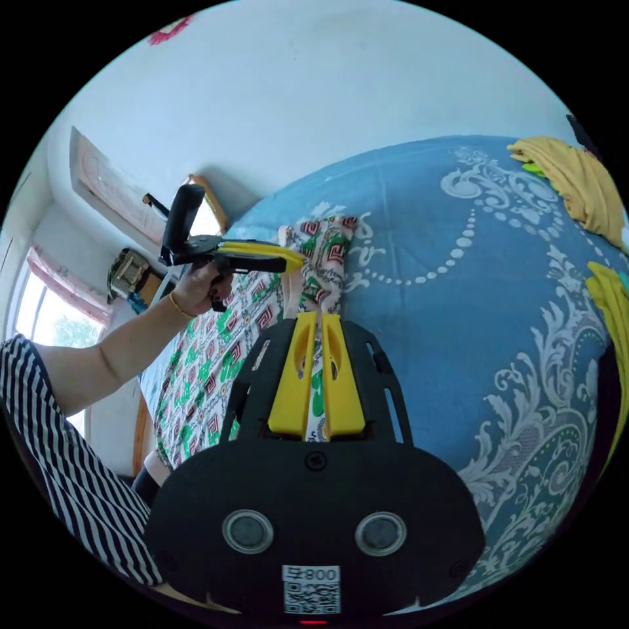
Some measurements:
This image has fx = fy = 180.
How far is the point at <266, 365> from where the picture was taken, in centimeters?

About 8.1 centimeters

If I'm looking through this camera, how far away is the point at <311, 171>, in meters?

About 0.594 meters

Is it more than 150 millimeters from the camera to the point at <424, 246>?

Yes

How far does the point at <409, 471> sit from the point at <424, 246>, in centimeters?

About 25.9 centimeters

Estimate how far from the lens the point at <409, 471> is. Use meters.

About 0.040 meters

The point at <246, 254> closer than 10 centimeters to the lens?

No

